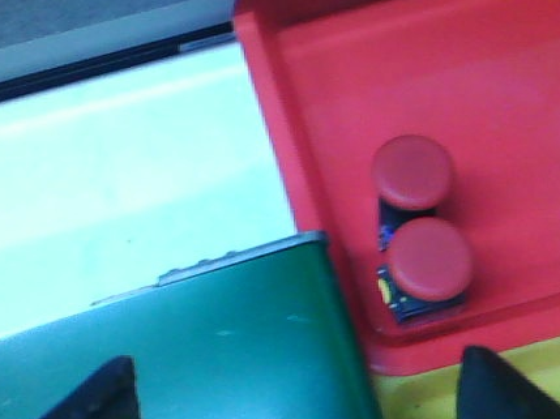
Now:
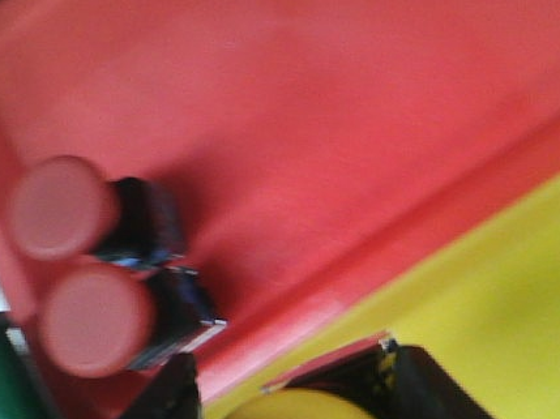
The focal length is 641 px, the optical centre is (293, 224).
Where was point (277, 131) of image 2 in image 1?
[534, 179]
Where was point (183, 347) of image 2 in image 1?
[440, 318]
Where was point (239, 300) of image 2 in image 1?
[476, 300]
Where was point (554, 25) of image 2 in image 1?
out of view
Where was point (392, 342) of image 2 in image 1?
on the gripper
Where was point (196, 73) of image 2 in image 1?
[472, 117]
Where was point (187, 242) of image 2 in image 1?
hidden
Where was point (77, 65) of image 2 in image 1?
[372, 84]
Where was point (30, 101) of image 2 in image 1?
[326, 98]
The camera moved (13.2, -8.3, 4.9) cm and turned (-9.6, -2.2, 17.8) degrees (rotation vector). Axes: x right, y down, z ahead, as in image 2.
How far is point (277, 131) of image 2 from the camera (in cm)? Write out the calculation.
Match in image 1: (534, 179)
Lens distortion: small
Corrected for the turn = (534, 179) rotated by (9.6, 2.2, -17.8) degrees = (528, -11)
Shift in x = 528 − 277 = 251 px
Pixels from centre = 528 − 293 = 235 px
Depth = (focal length × move right − pixels from centre × move ahead) ÷ shift = (641 × 13.2 − 235 × 4.9) ÷ 251 = (8461.2 − 1151.5) ÷ 251 = 7309.7 ÷ 251 = 29.1 cm
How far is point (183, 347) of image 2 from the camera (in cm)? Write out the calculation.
Match in image 1: (440, 318)
Lens distortion: small
Corrected for the turn = (440, 318) rotated by (9.6, 2.2, -17.8) degrees = (470, 159)
Shift in x = 470 − 183 = 287 px
Pixels from centre = 470 − 293 = 177 px
Depth = (focal length × move right − pixels from centre × move ahead) ÷ shift = (641 × 13.2 − 177 × 4.9) ÷ 287 = (8461.2 − 867.3) ÷ 287 = 7593.9 ÷ 287 = 26.5 cm
